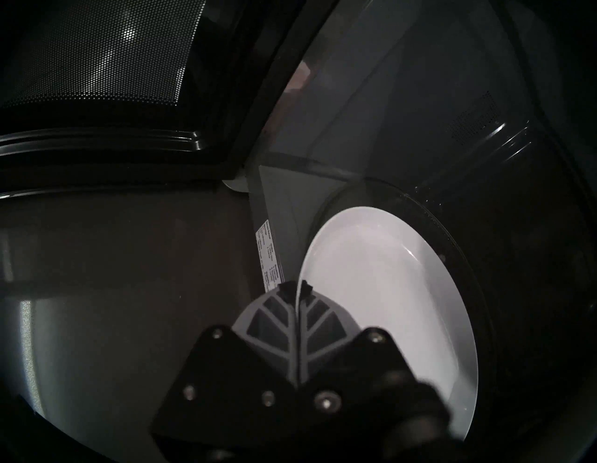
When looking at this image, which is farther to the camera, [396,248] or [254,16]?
[396,248]

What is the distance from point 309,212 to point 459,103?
0.192m

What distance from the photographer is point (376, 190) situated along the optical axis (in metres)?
0.281

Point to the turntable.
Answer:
[452, 232]

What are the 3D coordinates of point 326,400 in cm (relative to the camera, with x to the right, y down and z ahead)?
(0.8, 4.2, 5.0)

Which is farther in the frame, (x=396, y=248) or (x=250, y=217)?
(x=250, y=217)

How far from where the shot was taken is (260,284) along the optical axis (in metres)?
0.205

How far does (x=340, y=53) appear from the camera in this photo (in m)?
0.137

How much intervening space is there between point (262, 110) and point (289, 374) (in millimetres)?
171

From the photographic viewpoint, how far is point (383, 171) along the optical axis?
28.7 centimetres

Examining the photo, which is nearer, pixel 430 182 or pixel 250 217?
pixel 250 217

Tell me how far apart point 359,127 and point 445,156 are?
0.564 feet

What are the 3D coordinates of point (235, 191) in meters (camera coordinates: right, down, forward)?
(-0.064, -0.037, 0.238)

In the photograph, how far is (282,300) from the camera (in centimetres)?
10.5

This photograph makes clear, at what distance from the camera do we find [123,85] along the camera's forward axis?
12.1 centimetres

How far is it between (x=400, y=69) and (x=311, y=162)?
0.369ft

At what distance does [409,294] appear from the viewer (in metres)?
0.197

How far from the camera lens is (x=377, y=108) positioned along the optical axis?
191mm
